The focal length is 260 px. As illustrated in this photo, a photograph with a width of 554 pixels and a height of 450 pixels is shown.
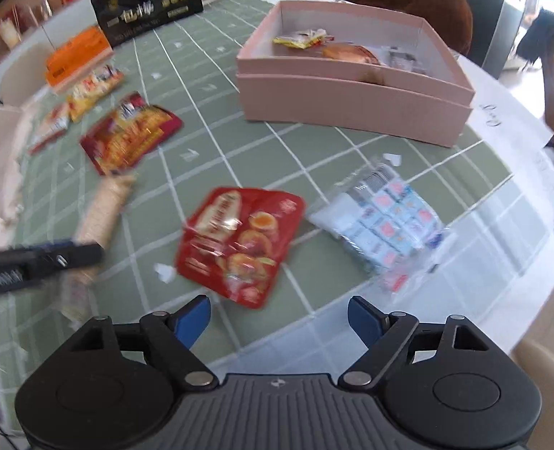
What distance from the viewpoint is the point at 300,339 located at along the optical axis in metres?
0.157

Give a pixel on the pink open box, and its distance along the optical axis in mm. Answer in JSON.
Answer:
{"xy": [350, 76], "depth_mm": 184}

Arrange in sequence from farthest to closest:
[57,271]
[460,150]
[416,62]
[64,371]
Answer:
[416,62] > [460,150] > [57,271] > [64,371]

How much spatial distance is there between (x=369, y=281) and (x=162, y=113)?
25.8 cm

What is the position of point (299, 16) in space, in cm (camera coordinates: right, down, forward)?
(3.0, -28.9, 28.8)

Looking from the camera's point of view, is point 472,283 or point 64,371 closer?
point 64,371

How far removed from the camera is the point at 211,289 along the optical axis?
0.169 meters

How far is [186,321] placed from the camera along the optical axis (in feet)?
0.315

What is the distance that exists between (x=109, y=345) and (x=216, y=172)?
17.8 cm

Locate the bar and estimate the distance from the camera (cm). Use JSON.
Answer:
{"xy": [101, 213], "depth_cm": 19.0}

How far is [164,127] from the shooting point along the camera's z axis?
24.8cm

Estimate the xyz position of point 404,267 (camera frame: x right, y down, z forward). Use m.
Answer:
(0.089, 0.029, 0.171)

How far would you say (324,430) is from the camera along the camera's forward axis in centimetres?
4.0

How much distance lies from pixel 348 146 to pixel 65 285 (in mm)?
262

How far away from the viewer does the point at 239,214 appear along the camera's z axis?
18.1 centimetres

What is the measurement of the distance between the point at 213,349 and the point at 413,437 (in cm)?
14.5

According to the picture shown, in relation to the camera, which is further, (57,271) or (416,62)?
(416,62)

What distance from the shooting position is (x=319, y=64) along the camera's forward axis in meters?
0.181

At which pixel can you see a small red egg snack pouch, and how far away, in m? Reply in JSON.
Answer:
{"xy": [240, 241], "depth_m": 0.172}

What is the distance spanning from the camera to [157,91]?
299 millimetres
